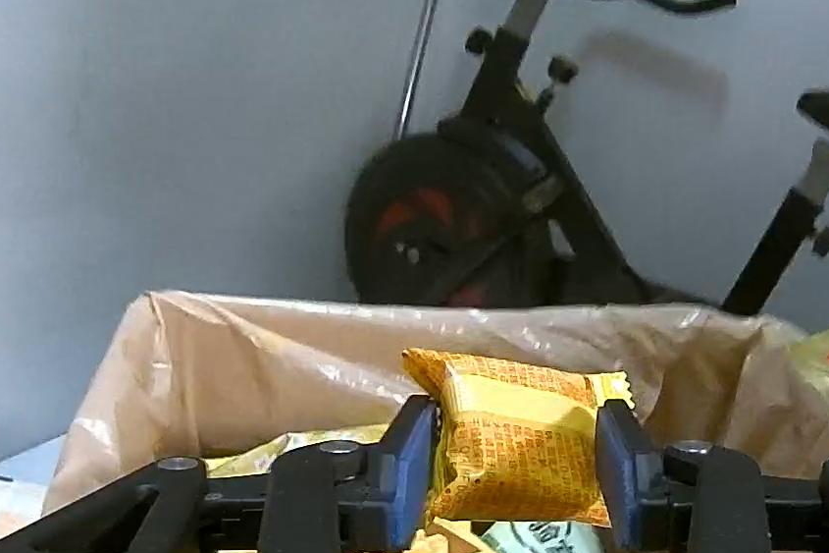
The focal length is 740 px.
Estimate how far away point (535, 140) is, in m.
1.31
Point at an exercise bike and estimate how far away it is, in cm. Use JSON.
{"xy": [455, 215], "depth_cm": 138.7}
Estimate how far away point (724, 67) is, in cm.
136.4
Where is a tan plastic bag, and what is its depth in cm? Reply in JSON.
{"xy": [193, 374], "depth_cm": 27.0}
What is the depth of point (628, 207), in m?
1.52
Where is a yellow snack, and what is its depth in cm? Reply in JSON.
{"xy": [515, 455], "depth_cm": 14.0}
